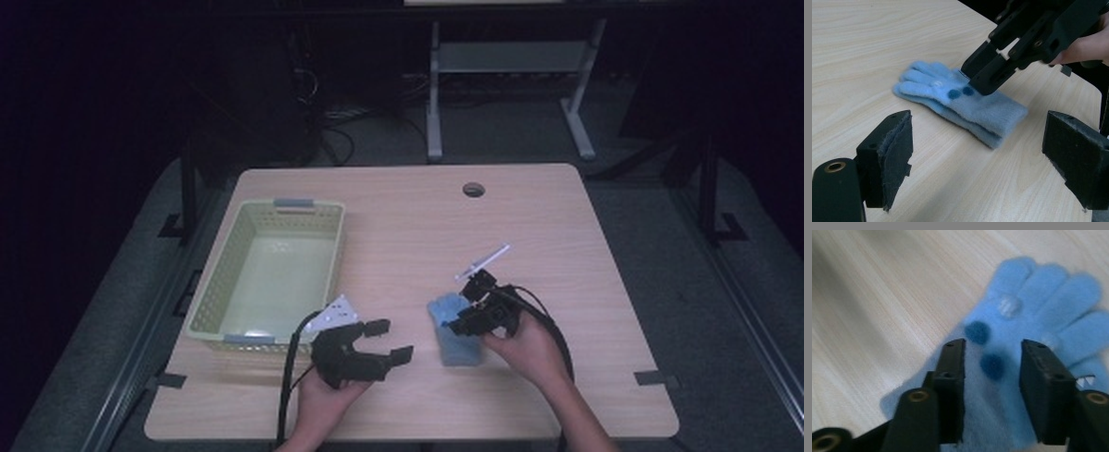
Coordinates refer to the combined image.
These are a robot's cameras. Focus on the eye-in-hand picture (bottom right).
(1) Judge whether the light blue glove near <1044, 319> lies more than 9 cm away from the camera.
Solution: yep
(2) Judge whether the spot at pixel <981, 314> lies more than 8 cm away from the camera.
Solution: yep
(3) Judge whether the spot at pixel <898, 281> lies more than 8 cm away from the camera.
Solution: yep
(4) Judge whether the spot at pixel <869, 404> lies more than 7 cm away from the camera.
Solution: yep
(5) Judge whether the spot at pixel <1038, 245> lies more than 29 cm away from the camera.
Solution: nope
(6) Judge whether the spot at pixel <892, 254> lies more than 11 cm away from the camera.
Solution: yep
